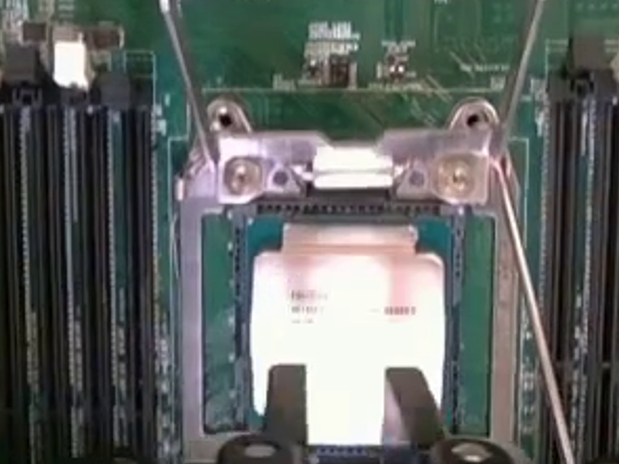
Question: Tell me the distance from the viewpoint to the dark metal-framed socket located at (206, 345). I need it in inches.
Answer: 7.5 in

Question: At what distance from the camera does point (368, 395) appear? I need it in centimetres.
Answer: 18.7 cm

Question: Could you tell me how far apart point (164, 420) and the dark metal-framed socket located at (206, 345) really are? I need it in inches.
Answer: 0.9 in

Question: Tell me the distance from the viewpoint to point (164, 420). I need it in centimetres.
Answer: 19.7 cm

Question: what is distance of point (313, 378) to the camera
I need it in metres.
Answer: 0.186 m

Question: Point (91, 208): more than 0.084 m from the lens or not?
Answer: yes

